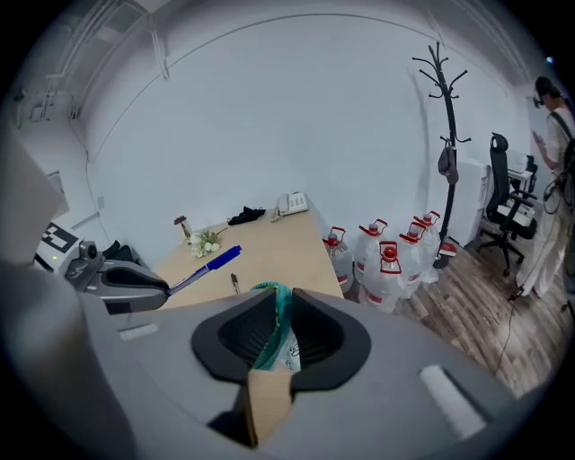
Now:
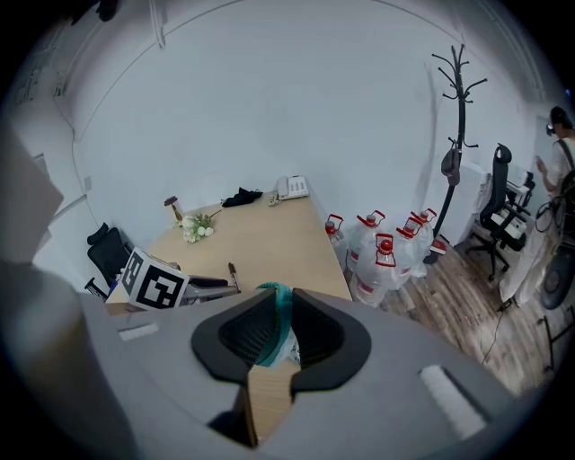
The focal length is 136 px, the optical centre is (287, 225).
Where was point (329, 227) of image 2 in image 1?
[331, 239]
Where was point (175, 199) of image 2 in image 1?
[184, 218]
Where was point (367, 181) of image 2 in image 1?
[365, 192]
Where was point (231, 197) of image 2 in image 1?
[236, 215]
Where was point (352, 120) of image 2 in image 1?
[345, 135]
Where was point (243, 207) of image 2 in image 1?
[248, 224]
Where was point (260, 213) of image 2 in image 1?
[263, 228]
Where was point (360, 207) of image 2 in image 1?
[362, 218]
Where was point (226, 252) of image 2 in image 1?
[231, 266]
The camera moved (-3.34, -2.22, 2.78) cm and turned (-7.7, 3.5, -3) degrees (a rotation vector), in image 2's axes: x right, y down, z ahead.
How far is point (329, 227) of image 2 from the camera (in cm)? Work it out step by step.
Same point in image 1: (331, 239)
Lens distortion: small
Without the rotation = (331, 239) rotated by (7.7, -3.5, 3) degrees = (321, 223)
Parallax in x = 321 − 329 = -8 px, too small to triangulate
Depth by eye ≈ 87.3 cm
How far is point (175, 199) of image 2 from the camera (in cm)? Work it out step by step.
Same point in image 1: (184, 218)
Lens distortion: too large to triangulate
Depth by eye ≈ 66.5 cm
